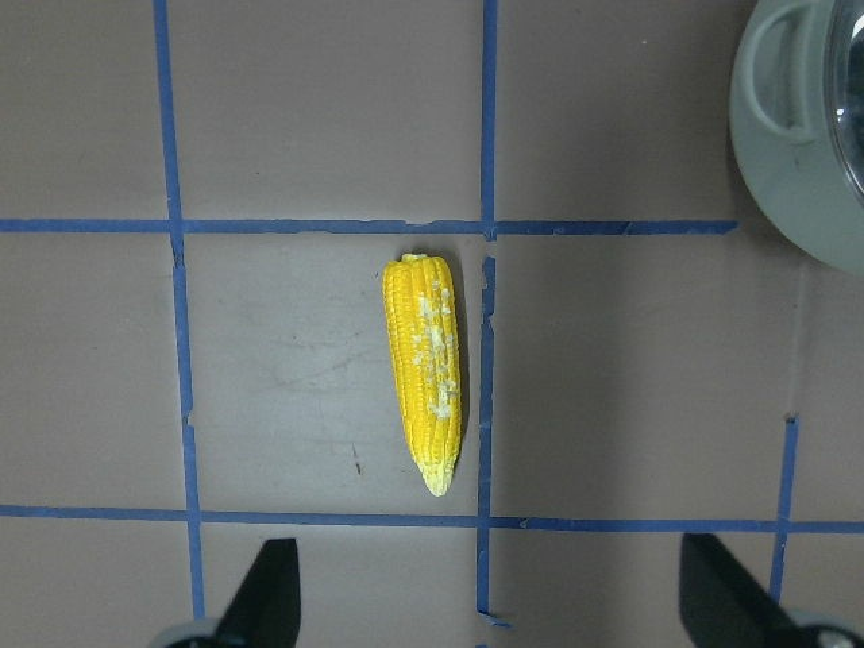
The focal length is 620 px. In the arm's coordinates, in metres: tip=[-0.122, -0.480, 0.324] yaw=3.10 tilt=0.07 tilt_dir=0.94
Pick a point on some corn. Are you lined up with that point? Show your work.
Corn: pixel (419, 282)
Going straight down, the gripper lands at: (468, 329)
Gap right in the picture ~ -0.036 m
Gap up in the picture ~ 0.040 m
Picture right, in the arm's axes = (cos(yaw), sin(yaw)) = (cos(3.10), sin(3.10)) = (-0.999, 0.042)
Picture up, in the arm's axes = (-sin(yaw), cos(yaw)) = (-0.042, -0.999)
Move = gap right * picture right + gap up * picture up = -0.036 * (-0.999, 0.042) + 0.040 * (-0.042, -0.999) = (0.034, -0.041) m
Goal = tip + move = (-0.122, -0.480) + (0.034, -0.041) = (-0.088, -0.521) m
Distance to move = sqrt(0.034**2 + (-0.041)**2) = 0.053 m
Lined up (within 0.02 m)? 0.053 >= 0.02, so no
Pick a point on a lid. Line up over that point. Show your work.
Lid: pixel (844, 61)
Going straight down, the gripper lands at: (468, 329)
Gap right in the picture ~ 0.199 m
Gap up in the picture ~ 0.167 m
Picture right, in the arm's axes = (cos(yaw), sin(yaw)) = (cos(3.10), sin(3.10)) = (-0.999, 0.042)
Picture up, in the arm's axes = (-sin(yaw), cos(yaw)) = (-0.042, -0.999)
Move = gap right * picture right + gap up * picture up = 0.199 * (-0.999, 0.042) + 0.167 * (-0.042, -0.999) = (-0.206, -0.158) m
Goal = tip + move = (-0.122, -0.480) + (-0.206, -0.158) = (-0.328, -0.638) m
Distance to move = sqrt((-0.206)**2 + (-0.158)**2) = 0.260 m
Already lined up (within 0.02 m)? 0.260 >= 0.02, so no
